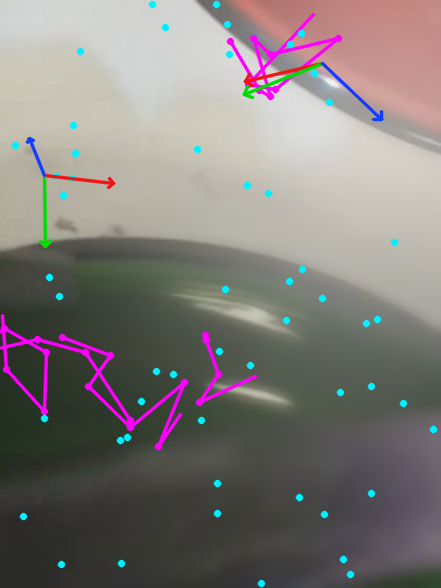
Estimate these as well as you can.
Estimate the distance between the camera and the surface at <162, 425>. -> About 27.7 cm.
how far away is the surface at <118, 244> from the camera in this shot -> Roughly 26.0 cm from the viewpoint.
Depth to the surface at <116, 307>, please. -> Looks like 26.7 cm.
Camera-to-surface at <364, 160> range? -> Looks like 28.6 cm.
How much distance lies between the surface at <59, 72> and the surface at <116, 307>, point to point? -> It's about 5.8 cm.
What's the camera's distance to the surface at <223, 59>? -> It's roughly 28.7 cm from the lens.
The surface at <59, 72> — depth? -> 28.7 cm or so.
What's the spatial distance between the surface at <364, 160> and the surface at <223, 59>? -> Just about 3.9 cm.
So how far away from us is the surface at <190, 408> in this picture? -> Maybe 27.7 cm.
